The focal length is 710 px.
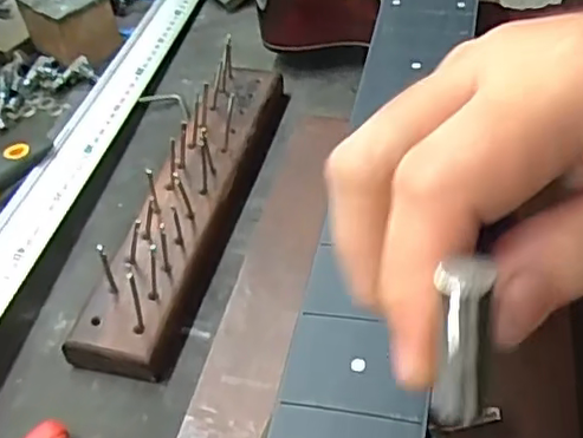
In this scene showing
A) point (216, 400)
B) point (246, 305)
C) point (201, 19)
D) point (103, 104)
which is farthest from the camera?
point (201, 19)

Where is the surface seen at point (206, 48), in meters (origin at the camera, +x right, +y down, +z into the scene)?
(-0.074, -0.149, 0.606)

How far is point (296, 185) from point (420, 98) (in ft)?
0.895

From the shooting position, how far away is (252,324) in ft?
1.215

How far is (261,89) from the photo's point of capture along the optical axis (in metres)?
0.513

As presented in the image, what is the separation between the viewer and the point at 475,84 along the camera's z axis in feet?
0.571

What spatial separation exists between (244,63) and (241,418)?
1.132ft

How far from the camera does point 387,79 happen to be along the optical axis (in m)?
0.329

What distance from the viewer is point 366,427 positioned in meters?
0.205

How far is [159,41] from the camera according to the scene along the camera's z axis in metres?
0.599

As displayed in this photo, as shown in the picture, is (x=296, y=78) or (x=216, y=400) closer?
(x=216, y=400)

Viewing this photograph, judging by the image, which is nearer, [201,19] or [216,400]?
[216,400]

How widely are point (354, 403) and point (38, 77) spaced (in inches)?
18.71

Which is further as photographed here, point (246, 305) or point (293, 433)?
point (246, 305)

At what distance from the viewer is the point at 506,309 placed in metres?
0.166

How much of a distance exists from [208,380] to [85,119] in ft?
0.823

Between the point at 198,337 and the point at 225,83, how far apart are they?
0.209 m

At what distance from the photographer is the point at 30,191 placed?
0.459m

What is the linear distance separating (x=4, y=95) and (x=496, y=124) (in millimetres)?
507

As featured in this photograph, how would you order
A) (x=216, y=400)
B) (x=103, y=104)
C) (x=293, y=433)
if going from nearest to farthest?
(x=293, y=433) < (x=216, y=400) < (x=103, y=104)

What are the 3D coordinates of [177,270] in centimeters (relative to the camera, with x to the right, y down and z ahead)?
(-6.4, 2.9, 41.4)

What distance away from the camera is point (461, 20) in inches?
14.13

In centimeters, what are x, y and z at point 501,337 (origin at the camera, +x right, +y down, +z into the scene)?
(4.9, 2.7, 16.6)
